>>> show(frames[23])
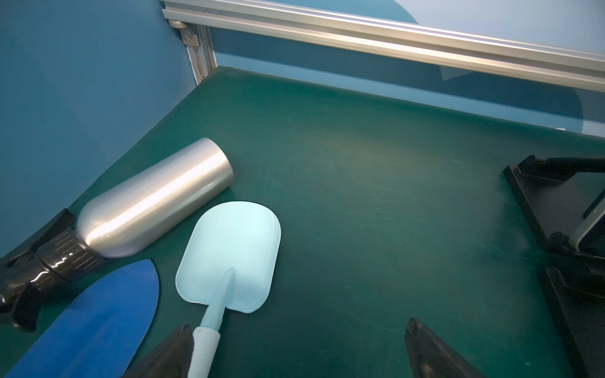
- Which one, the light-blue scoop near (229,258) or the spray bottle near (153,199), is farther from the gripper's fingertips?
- The spray bottle.
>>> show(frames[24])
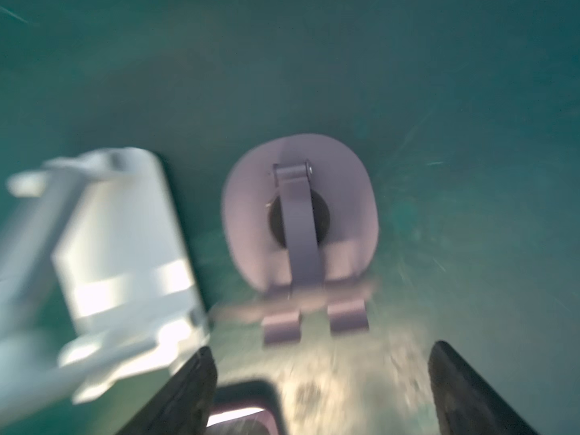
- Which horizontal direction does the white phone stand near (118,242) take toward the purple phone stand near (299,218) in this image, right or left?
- Right.
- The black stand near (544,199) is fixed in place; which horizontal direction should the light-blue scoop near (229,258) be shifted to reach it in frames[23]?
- Right.
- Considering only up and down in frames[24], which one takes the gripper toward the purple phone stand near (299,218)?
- Up.
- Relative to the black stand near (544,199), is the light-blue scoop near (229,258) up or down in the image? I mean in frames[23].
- Down.
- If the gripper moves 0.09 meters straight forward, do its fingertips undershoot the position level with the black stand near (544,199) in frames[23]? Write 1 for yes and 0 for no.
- 1
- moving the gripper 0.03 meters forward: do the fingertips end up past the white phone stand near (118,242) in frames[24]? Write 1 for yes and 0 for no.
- 0
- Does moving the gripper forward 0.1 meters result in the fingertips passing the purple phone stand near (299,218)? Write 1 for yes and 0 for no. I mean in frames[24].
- 1
